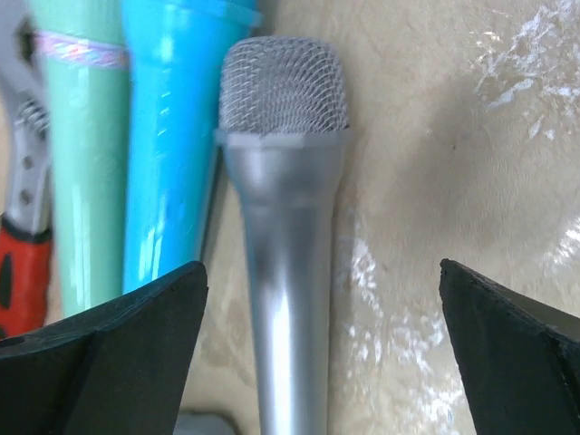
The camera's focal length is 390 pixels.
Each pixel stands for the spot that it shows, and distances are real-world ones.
distance from the spot at x=551, y=375 to the spot at x=211, y=167 is roughly 140mm
distance from the spot at x=293, y=285 to the spot at x=294, y=99 is roughly 70mm
distance from the spot at x=478, y=180 to the spot at x=429, y=321 is roughly 65mm
The depth at the spot at x=294, y=99 is 129mm.
